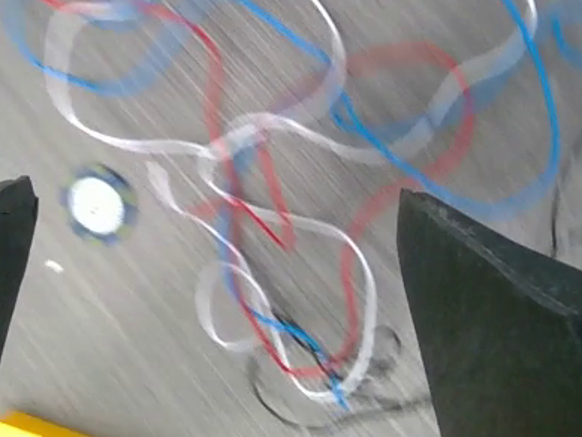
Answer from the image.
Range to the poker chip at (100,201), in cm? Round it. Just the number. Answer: 34
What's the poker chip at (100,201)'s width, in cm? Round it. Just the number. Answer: 4
